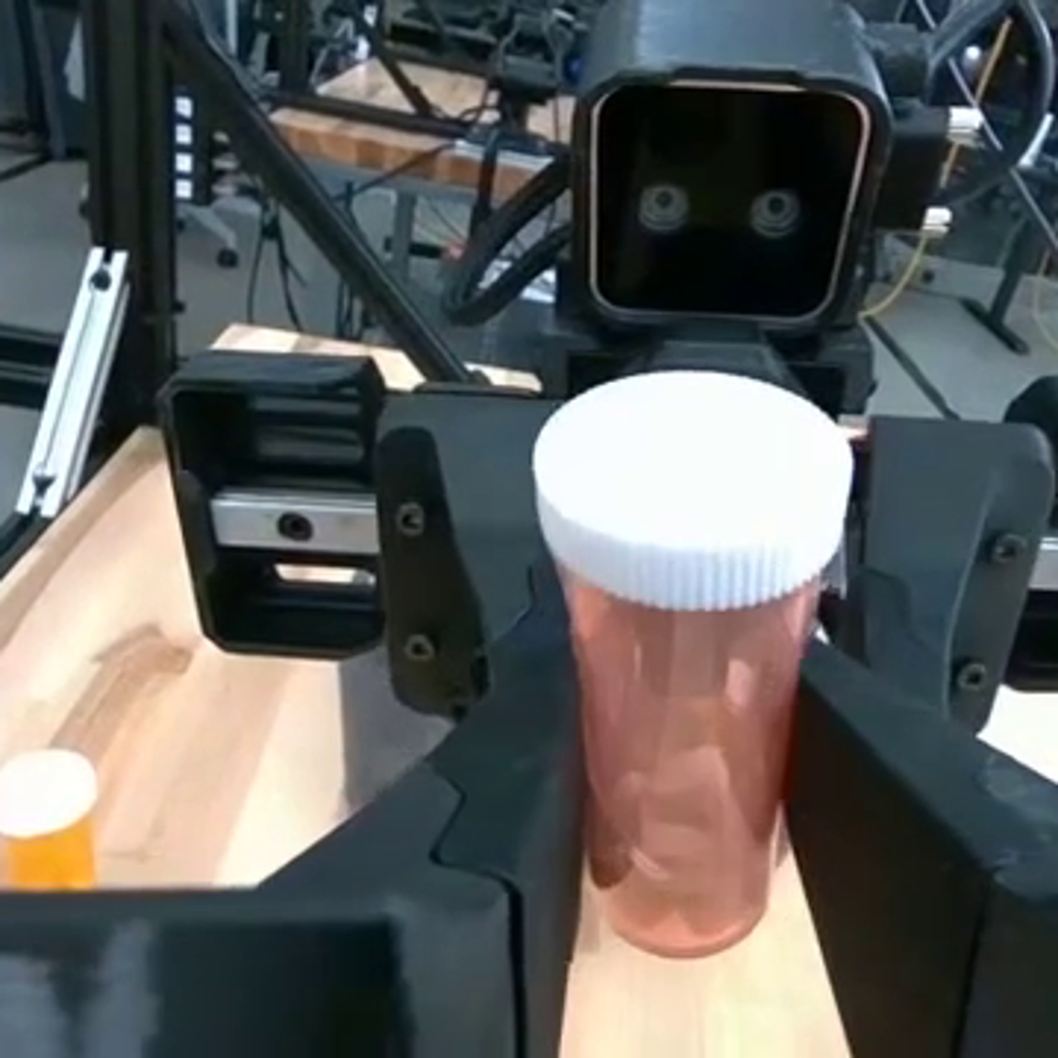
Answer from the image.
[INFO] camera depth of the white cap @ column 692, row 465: 8.0cm
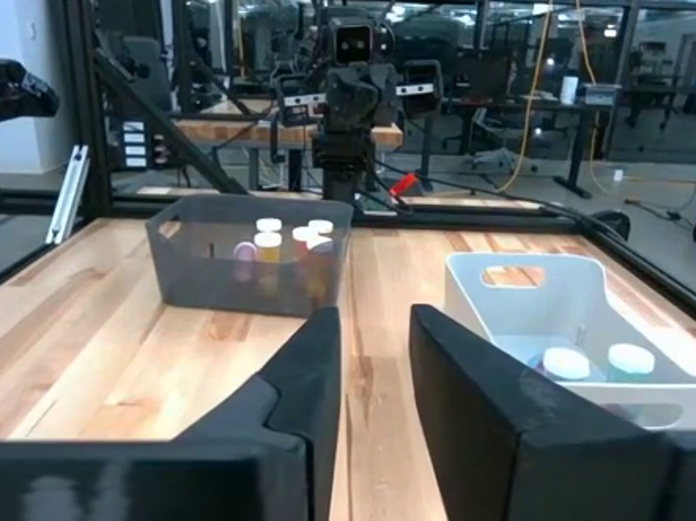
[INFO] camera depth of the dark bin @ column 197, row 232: 58.8cm
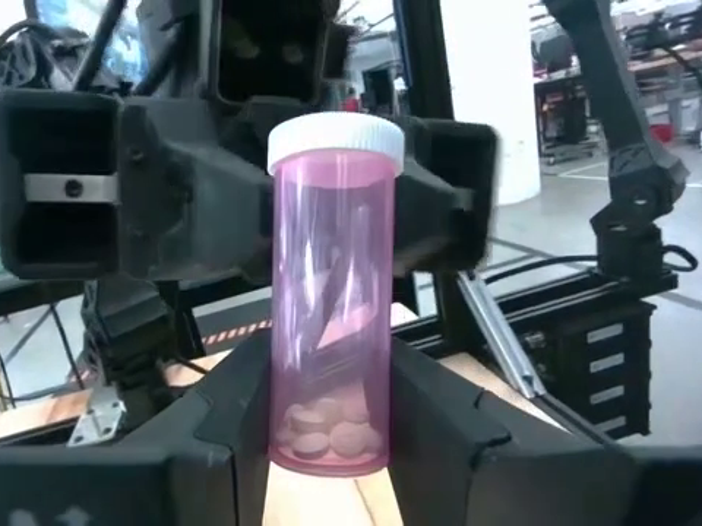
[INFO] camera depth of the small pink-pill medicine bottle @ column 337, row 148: 8.6cm
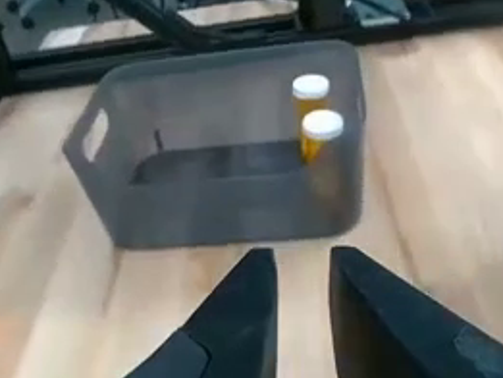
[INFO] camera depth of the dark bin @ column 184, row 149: 52.7cm
